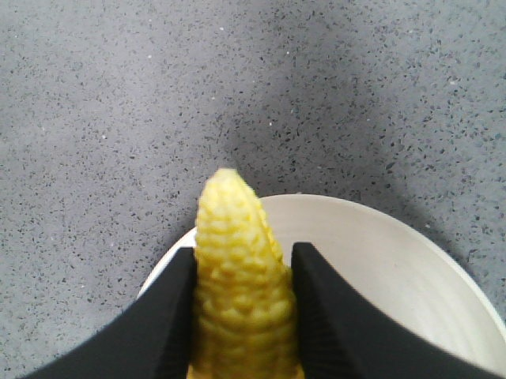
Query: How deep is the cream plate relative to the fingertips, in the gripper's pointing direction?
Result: 62 mm
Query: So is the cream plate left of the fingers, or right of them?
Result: Right
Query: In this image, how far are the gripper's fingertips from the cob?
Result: 29 mm
